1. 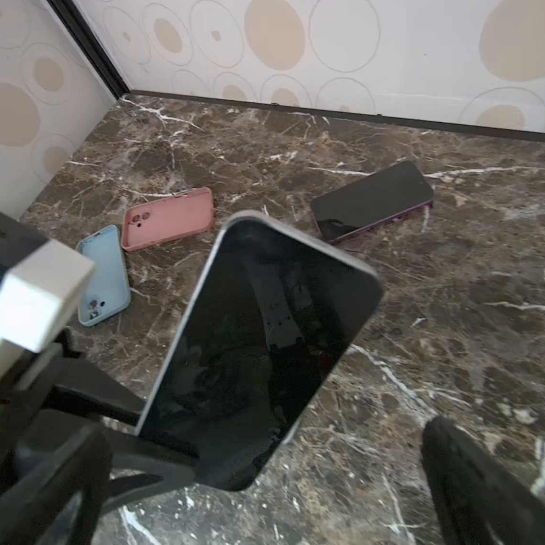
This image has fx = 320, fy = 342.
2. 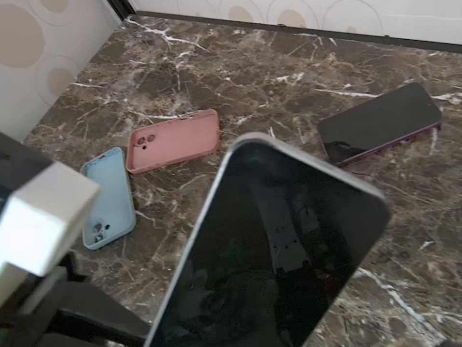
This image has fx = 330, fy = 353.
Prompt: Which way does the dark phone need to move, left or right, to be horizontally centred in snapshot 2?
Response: left

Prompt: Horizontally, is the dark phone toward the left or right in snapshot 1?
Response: right

